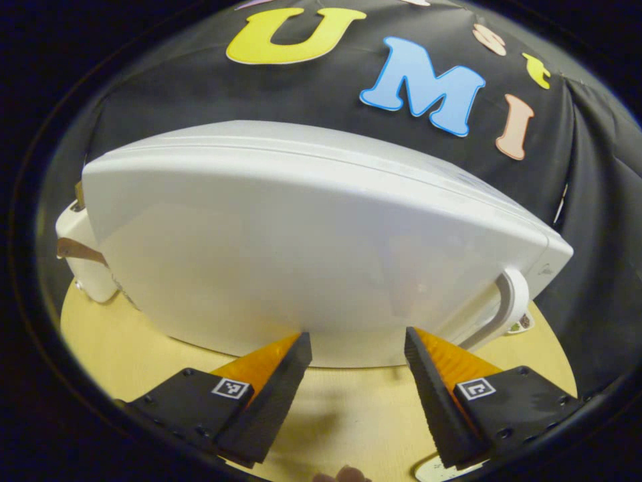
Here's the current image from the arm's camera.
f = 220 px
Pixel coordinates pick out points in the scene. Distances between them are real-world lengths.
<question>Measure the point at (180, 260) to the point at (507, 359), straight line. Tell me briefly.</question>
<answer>Somewhere around 0.534 meters.</answer>
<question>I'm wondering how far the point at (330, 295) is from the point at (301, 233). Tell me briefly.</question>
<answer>Around 0.050 meters, point to point.</answer>
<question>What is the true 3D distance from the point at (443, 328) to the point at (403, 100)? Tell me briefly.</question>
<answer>~0.622 meters</answer>
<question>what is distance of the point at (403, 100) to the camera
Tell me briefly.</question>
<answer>0.442 meters, roughly.</answer>
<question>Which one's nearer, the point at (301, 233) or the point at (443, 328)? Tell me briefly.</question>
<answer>Closer: the point at (301, 233)</answer>
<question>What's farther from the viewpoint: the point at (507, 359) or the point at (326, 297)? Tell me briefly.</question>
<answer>The point at (507, 359) is further.</answer>
